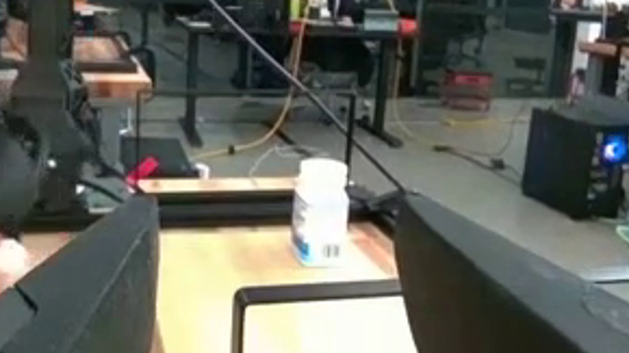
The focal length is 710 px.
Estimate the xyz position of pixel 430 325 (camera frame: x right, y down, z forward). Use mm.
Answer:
(15, 19, 98)

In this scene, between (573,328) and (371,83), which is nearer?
(573,328)

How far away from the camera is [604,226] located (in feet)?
11.814

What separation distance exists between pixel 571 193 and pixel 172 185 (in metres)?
3.235

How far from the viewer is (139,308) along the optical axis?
90 millimetres

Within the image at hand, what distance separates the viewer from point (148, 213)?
99mm

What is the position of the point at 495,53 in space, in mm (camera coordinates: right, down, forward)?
(1239, -867, 5094)

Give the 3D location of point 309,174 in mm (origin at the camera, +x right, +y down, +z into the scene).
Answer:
(-6, -2, 589)

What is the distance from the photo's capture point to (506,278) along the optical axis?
0.081 m

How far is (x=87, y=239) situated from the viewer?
89mm

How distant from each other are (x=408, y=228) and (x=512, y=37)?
5.281 metres

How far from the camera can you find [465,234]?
0.093m

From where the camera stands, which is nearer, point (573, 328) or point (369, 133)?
point (573, 328)

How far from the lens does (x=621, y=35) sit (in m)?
3.644

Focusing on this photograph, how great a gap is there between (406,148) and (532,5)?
139.9cm

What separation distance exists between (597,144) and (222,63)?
2351 millimetres

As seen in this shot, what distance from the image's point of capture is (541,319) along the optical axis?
0.073 metres

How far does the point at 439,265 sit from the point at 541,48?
5401mm

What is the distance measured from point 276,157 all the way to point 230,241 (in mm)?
3504

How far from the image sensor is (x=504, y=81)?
5137mm
